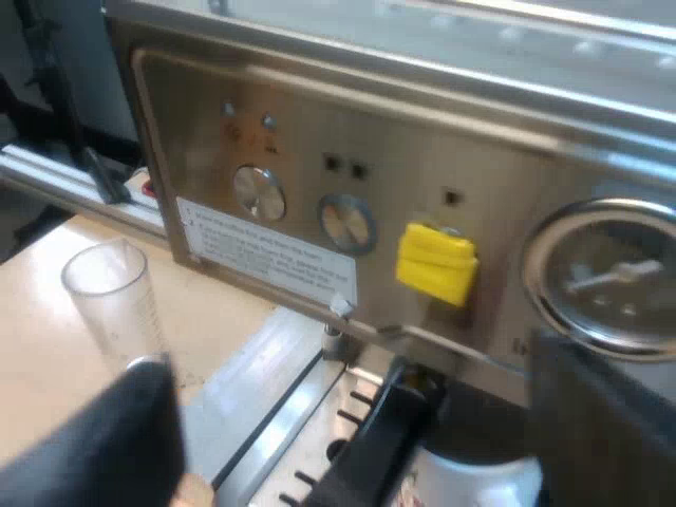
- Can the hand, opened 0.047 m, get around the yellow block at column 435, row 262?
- Yes.
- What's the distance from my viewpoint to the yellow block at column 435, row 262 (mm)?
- 170 mm.
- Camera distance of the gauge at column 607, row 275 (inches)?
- 6.1 in.
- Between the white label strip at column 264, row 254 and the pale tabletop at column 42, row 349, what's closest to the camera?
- The white label strip.
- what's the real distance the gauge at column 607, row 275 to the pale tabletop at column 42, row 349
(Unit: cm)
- 47.2 cm.
